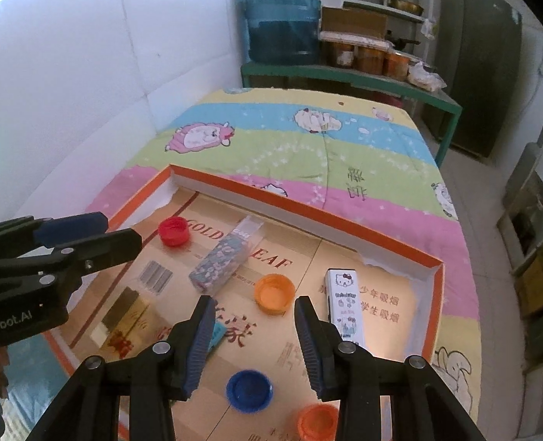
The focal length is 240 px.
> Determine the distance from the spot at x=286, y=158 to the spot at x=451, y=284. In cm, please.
24.8 centimeters.
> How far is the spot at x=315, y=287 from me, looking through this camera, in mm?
184 millimeters.
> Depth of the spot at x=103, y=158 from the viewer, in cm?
29.1 centimeters.
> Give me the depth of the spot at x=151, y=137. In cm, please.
39.2 centimeters.
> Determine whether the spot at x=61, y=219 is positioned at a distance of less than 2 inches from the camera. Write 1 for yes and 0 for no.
0
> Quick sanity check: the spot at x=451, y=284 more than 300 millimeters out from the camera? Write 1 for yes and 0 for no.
0
